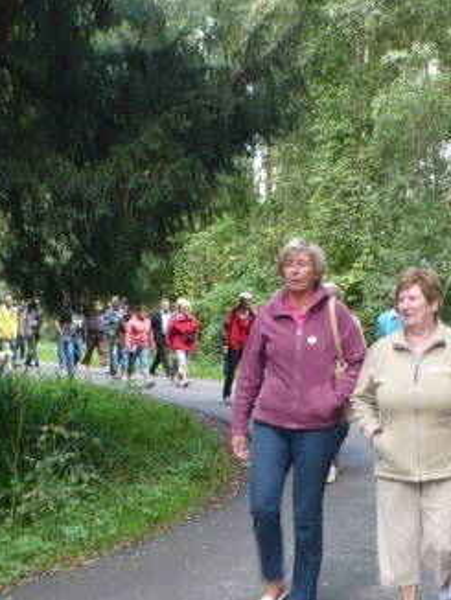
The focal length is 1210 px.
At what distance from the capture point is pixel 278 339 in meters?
6.51

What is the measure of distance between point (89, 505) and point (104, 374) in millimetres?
20707

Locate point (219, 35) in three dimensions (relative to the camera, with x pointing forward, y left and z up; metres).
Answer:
(13.05, 0.06, 2.86)

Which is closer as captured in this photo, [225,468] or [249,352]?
[249,352]

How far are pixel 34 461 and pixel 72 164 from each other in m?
2.89

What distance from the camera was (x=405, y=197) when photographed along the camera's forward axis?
1221 inches

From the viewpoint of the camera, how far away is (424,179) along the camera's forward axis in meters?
31.0

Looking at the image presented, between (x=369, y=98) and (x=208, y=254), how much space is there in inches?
363

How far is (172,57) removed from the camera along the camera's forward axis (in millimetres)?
12994

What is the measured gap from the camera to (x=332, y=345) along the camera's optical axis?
6.46 metres

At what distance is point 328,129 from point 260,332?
26.9 m

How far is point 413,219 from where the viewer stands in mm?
29783

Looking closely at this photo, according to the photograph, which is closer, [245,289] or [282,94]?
[282,94]

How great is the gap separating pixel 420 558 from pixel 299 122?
7.62 m

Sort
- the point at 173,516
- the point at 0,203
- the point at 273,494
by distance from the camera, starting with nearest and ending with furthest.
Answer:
the point at 273,494 → the point at 173,516 → the point at 0,203

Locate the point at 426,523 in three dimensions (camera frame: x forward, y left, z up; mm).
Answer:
(6201, -1028, -1146)

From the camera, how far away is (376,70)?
32.5m

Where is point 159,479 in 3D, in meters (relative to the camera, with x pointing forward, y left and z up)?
(12.22, 0.67, -1.81)

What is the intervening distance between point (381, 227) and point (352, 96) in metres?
3.97

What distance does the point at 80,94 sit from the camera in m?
13.1

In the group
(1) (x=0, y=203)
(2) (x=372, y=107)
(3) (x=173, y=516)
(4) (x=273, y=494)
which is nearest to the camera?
(4) (x=273, y=494)

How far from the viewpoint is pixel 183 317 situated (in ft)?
83.9

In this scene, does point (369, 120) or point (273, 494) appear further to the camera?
point (369, 120)
